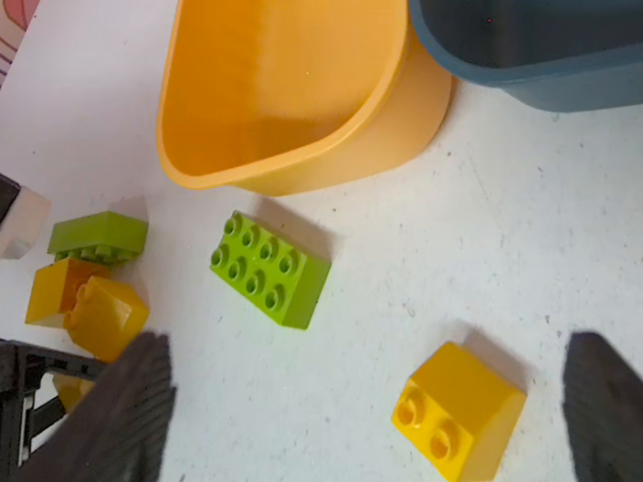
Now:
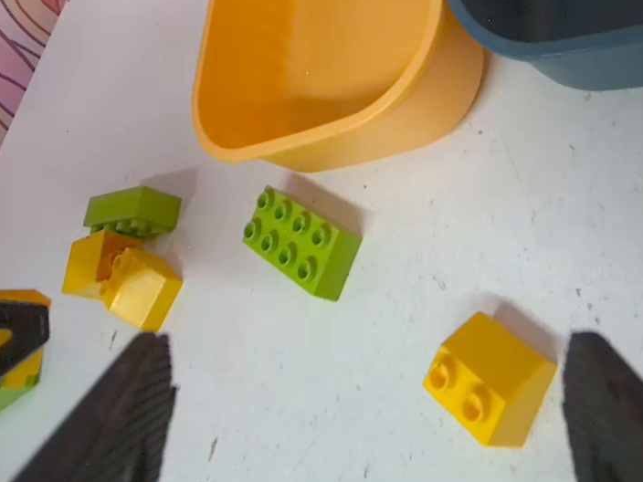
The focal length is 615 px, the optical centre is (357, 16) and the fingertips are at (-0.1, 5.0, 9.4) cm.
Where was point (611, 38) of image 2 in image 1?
[576, 64]
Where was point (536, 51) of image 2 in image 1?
[501, 77]
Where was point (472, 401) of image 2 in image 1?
[440, 437]
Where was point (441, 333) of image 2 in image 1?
[411, 363]
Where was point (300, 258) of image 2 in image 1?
[268, 286]
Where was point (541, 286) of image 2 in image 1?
[510, 312]
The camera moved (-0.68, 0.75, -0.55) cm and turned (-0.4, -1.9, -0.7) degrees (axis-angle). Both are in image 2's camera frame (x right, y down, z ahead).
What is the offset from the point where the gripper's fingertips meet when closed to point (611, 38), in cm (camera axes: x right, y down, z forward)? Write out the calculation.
Same point in image 1: (576, 64)
Lens distortion: small
Corrected for the turn = (576, 64) rotated by (0.4, 1.9, 0.7) degrees = (599, 63)
Disparity in y = 63 - 38 = 25 px
Pixels from centre = 63 - 16 = 47 px
Depth = (focal length · move down - pixels from centre · move ahead) / disparity = (615 · 0.75 - 47 · (-0.55)) / 25 = (461.25 - (-25.85)) / 25 = 487.1 / 25 = 19.5 cm
Right of the camera = (x - centre x) · depth / focal length = (611 - 357) · 19.5 / 615 = 8.1 cm
Down from the camera = (y - centre y) · depth / focal length = (38 - 16) · 19.5 / 615 = 0.7 cm
Offset = (right, down, depth) - fingertips = (8.1, 0.7, 19.5) - (-0.1, 5.0, 9.4) = (8.2, -4.3, 10.1) cm
If I closed now, would that point be between the fingertips? no
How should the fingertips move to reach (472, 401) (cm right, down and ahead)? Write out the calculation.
Same point in image 1: (440, 437)
Lens distortion: small
Corrected for the turn = (440, 437) rotated by (0.4, 1.9, 0.7) degrees = (455, 434)
Disparity in y = 434 - 401 = 33 px
Pixels from centre = 434 - 16 = 418 px
Depth = (focal length · move down - pixels from centre · move ahead) / disparity = (615 · 0.75 - 418 · (-0.55)) / 33 = (461.25 - (-229.9)) / 33 = 691.15 / 33 = 20.9 cm
Right of the camera ≈ 4.0 cm
Down from the camera ≈ 12.3 cm
Offset = (right, down, depth) - fingertips = (4.0, 12.3, 20.9) - (-0.1, 5.0, 9.4) = (4.1, 7.3, 11.5) cm
If I closed now, would that point be between the fingertips? no
